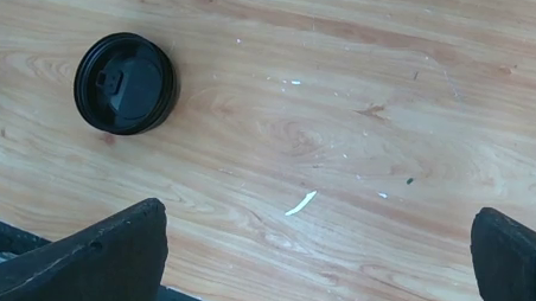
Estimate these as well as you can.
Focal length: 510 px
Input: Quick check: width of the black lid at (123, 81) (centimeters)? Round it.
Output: 10 cm
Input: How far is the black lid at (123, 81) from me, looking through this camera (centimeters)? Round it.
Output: 47 cm
